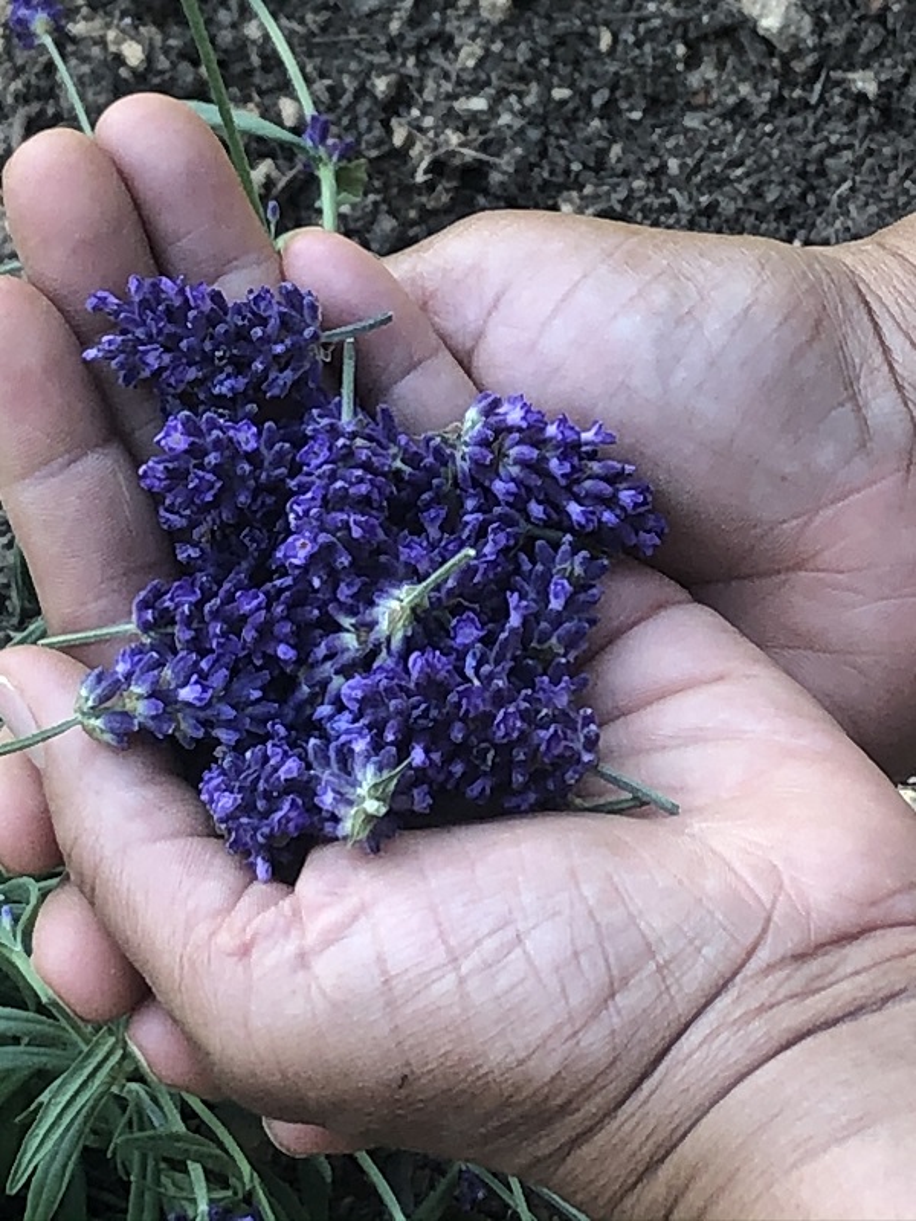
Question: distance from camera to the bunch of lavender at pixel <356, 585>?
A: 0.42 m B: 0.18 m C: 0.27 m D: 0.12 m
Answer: A

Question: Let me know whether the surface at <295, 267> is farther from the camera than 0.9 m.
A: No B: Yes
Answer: A

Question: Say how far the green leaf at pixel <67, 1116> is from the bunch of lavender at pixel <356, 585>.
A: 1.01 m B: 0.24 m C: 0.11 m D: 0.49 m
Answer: C

